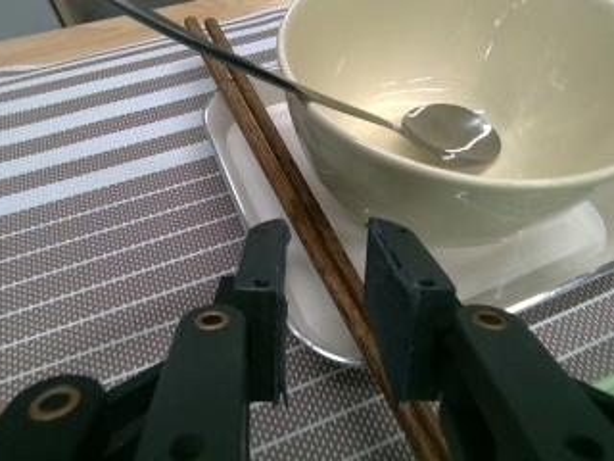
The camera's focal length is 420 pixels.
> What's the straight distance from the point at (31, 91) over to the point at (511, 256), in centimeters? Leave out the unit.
25.4
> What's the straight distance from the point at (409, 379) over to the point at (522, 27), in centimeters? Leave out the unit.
15.6
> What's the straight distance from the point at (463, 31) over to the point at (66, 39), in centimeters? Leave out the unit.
26.4
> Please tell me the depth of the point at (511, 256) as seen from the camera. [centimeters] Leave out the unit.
16.7
